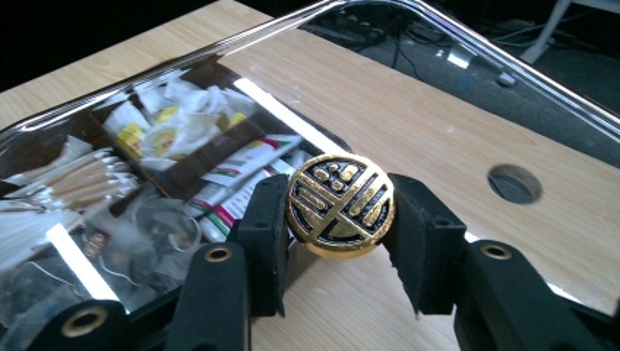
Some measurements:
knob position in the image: (339,205)
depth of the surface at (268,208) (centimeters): 8.1
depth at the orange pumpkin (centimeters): Not in this picture.
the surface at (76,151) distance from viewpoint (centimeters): 29.2
